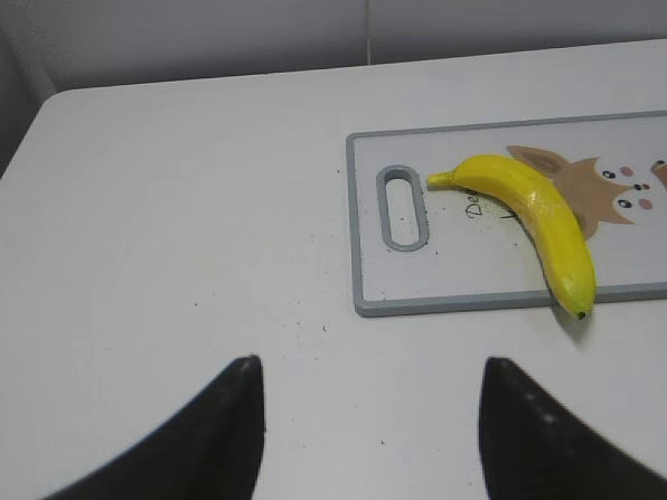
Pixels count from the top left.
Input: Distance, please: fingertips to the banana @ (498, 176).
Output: approx 396 millimeters
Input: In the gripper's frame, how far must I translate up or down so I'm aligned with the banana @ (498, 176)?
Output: 41 millimeters down
